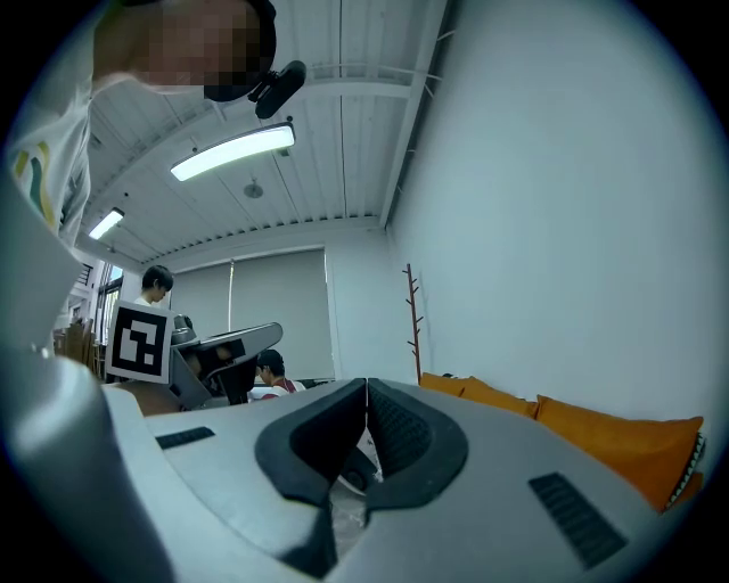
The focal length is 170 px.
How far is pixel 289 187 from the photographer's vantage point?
191.8cm

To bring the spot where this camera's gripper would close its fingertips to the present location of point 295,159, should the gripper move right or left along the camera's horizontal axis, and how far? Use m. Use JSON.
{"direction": "left", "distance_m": 0.752}

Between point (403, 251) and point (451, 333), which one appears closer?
point (451, 333)

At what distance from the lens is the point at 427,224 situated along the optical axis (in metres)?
1.48

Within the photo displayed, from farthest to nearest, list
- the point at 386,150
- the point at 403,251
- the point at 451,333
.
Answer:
1. the point at 403,251
2. the point at 386,150
3. the point at 451,333

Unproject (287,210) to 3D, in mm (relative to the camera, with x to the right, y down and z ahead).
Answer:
(-1149, -1232, 2314)

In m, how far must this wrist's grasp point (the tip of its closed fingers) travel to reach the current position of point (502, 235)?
0.98

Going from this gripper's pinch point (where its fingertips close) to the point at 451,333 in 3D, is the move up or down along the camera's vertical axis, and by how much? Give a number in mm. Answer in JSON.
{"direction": "down", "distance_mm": 275}

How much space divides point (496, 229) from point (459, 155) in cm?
58.3

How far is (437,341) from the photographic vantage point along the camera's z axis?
59.07 inches

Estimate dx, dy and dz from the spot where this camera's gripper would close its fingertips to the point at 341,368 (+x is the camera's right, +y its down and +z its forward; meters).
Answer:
(-0.315, 1.013, 2.164)

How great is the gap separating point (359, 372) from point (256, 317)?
6.176 ft

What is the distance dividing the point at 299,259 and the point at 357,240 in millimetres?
1027

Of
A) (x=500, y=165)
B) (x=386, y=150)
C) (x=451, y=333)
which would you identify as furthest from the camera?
(x=386, y=150)

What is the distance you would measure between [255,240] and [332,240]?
1.36 metres

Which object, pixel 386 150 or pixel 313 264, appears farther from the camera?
pixel 313 264

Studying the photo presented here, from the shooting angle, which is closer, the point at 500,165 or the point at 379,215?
the point at 500,165

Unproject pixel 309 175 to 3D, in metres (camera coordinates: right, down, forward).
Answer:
(-0.670, -1.417, 1.810)

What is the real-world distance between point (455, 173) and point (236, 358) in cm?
141.4

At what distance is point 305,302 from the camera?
262.1 cm

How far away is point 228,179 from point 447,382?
302.8 cm

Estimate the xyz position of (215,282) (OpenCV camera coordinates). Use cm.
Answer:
(-282.7, -17.4, 267.9)

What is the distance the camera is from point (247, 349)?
180mm

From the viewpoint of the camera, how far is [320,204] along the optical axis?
2.33 m

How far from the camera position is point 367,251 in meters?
2.66

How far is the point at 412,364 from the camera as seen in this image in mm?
2148

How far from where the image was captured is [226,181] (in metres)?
1.54
